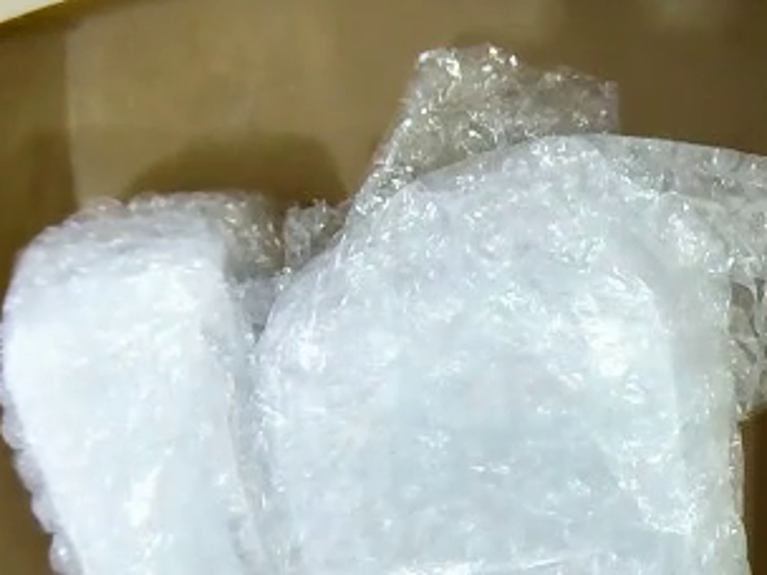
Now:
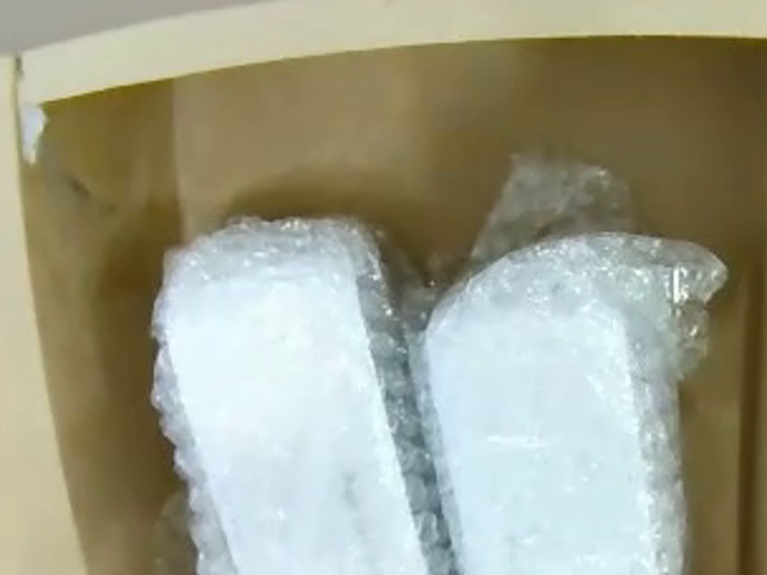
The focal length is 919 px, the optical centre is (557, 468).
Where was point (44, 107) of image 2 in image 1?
out of view
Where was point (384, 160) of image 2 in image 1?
[303, 123]
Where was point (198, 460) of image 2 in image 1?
[53, 510]
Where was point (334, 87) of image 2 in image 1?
[242, 39]
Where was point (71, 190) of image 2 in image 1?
out of view
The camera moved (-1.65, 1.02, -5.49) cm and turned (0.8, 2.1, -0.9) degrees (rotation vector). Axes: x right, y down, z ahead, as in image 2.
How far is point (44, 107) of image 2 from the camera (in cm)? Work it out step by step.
In image 1: out of view, so can't triangulate
Depth ~ 18.2 cm
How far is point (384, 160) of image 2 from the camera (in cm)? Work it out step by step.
In image 1: (303, 123)
Lens distortion: too large to triangulate
Depth ~ 26.1 cm
